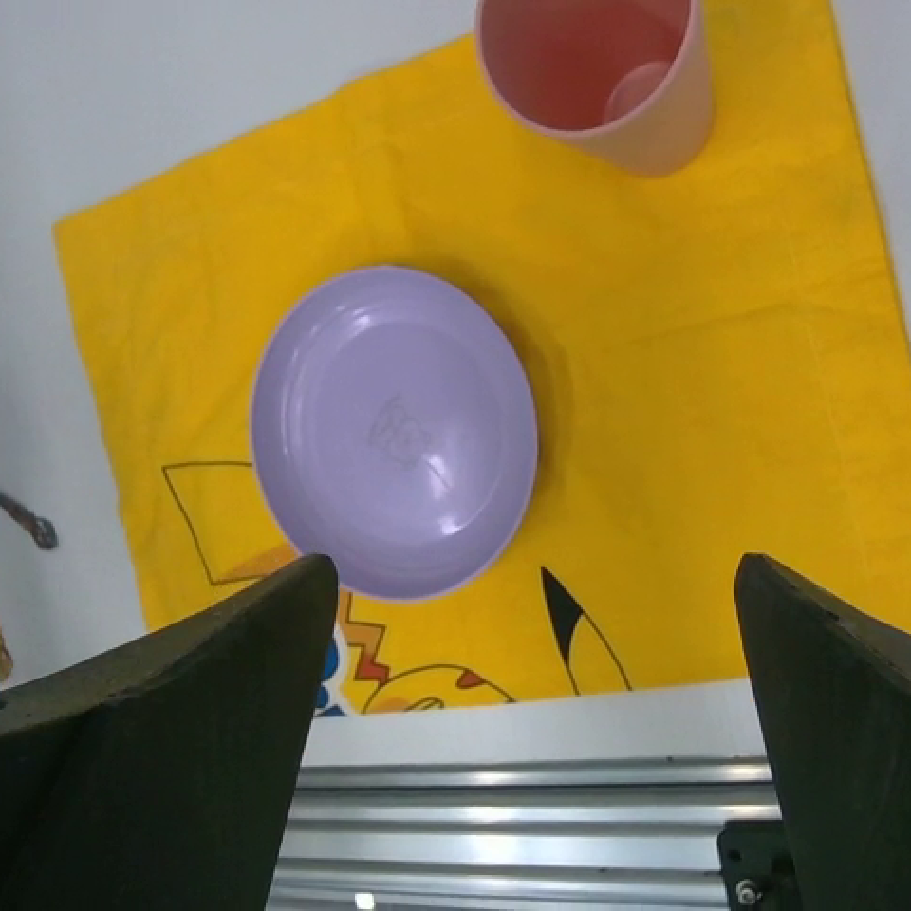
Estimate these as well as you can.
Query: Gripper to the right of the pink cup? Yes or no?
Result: no
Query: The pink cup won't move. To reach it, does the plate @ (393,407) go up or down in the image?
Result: up
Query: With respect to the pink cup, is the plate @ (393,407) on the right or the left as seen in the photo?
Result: left
